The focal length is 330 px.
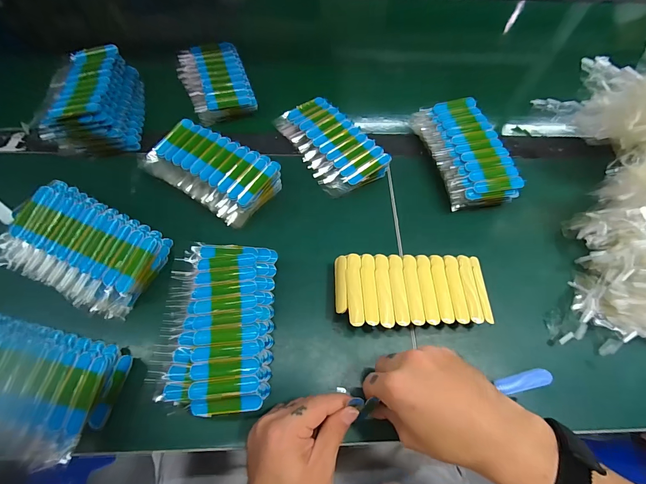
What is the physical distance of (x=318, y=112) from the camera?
1.502ft

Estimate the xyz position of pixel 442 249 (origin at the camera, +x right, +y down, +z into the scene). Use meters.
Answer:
(0.145, 0.009, 0.399)

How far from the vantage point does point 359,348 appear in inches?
13.53

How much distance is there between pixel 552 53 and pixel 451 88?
46.3cm

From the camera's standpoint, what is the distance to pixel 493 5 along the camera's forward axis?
1.491m

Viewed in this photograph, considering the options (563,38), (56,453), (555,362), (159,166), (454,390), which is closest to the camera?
(454,390)

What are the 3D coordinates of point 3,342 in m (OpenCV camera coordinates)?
(-0.297, 0.093, 0.304)

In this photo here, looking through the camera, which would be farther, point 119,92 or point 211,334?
point 119,92

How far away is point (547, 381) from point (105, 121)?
58.8cm

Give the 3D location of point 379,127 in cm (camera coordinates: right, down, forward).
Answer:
(8.6, -17.3, 49.6)

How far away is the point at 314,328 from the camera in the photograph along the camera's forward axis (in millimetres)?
353

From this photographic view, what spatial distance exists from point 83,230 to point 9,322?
113mm

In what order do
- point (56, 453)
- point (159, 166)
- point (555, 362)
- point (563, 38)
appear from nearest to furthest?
point (56, 453) < point (555, 362) < point (159, 166) < point (563, 38)

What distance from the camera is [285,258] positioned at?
1.277 feet

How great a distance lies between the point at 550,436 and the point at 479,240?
23.4 centimetres

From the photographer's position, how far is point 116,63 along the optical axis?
471 mm

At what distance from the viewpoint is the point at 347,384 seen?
32.5 cm

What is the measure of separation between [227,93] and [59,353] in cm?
38.1

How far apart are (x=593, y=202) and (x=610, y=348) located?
182mm

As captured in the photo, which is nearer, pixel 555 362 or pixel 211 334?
pixel 211 334

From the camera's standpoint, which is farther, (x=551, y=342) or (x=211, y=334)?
(x=551, y=342)

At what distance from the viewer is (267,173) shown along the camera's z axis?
397mm

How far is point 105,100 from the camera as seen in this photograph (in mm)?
421
